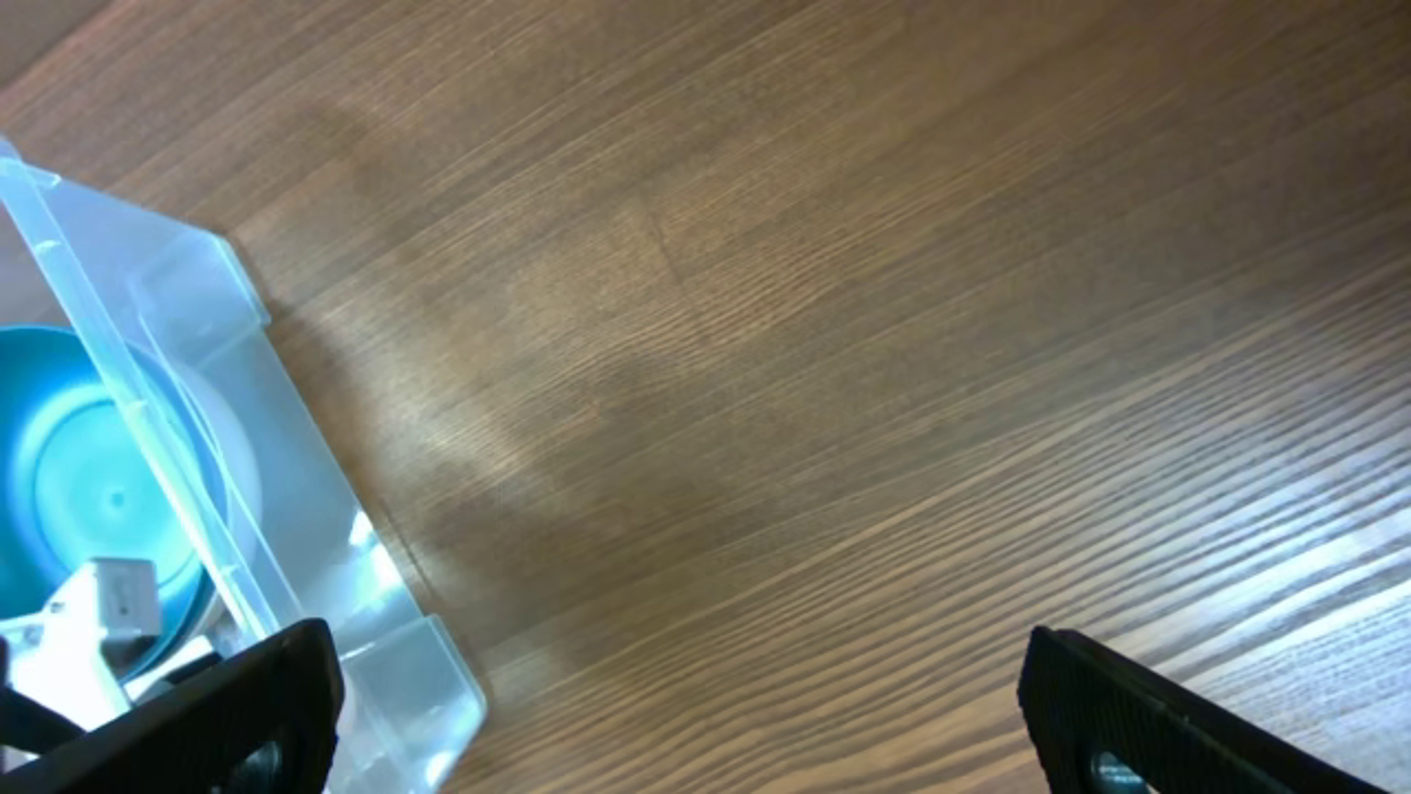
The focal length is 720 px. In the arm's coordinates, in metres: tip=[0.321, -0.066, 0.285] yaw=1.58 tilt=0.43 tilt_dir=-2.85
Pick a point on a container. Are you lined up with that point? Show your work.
Container: at (120, 274)
Spot straight below the gripper: (771, 449)
Offset right in the picture ≈ -0.297 m
Offset up in the picture ≈ 0.085 m
Picture right, in the arm's axes = (cos(yaw), sin(yaw)) = (cos(1.58), sin(1.58)) = (-0.009, 1.000)
Picture up, in the arm's axes = (-sin(yaw), cos(yaw)) = (-1.000, -0.009)
Move = offset right × picture right + offset up × picture up = -0.297 × (-0.009, 1.000) + 0.085 × (-1.000, -0.009) = (-0.082, -0.298) m
Target = tip + move = (0.321, -0.066) + (-0.082, -0.298) = (0.239, -0.364) m
Distance to move = √((-0.082)² + (-0.298)²) = 0.309 m
Lined up (within 0.02 m)? 0.309 ≥ 0.02, so no
